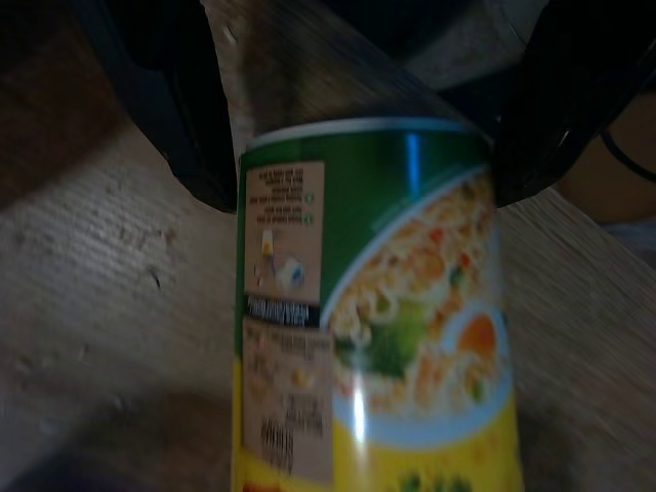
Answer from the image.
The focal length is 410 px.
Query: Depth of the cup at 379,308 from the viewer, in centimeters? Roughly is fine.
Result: 8
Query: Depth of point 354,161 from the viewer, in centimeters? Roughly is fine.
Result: 8
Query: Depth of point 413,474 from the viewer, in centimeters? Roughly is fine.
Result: 8
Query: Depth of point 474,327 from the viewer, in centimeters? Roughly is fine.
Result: 9
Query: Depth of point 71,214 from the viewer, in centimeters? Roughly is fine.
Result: 13
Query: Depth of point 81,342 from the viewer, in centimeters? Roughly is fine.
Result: 13
